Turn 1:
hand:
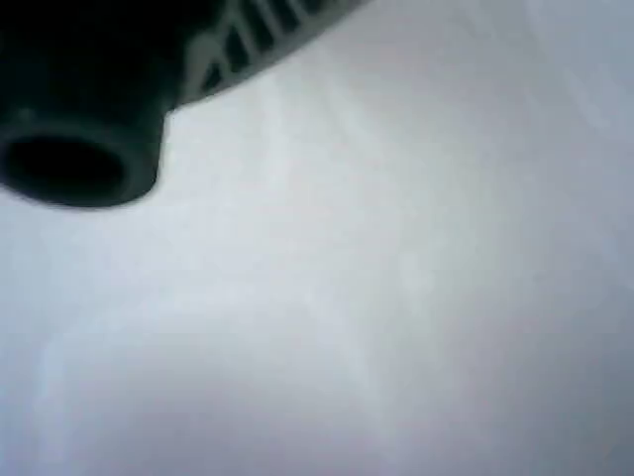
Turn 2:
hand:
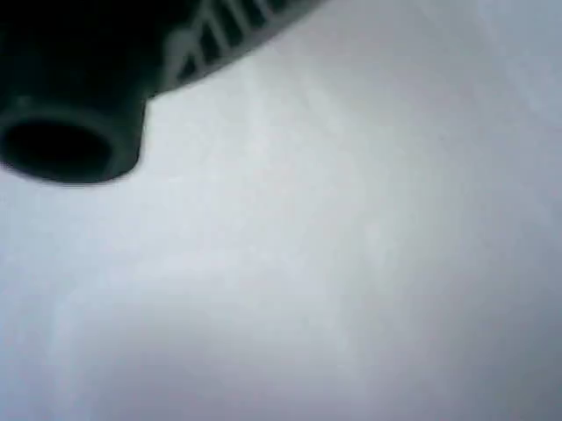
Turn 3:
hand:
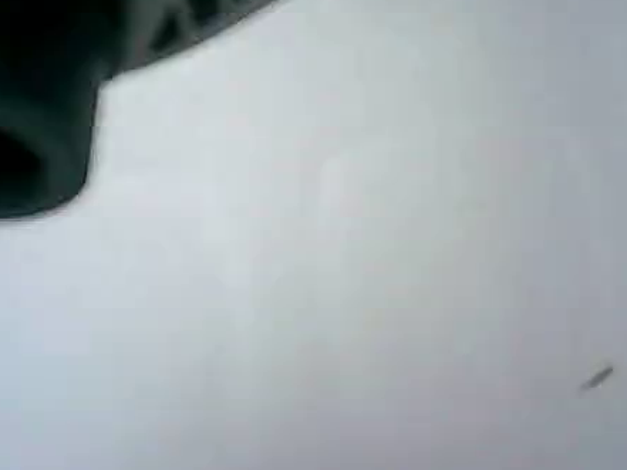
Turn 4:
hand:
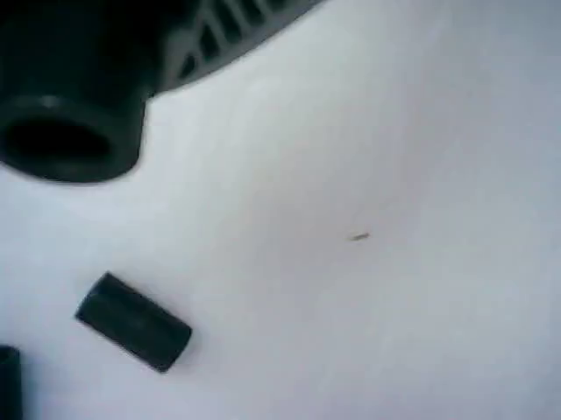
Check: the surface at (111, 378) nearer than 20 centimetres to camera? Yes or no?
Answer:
No.
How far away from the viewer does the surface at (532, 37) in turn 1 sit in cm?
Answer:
About 15.4 centimetres from the camera.
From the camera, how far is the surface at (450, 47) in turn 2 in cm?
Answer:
Close to 15.8 centimetres.
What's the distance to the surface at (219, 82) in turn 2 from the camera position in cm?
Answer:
Looks like 16.9 centimetres.
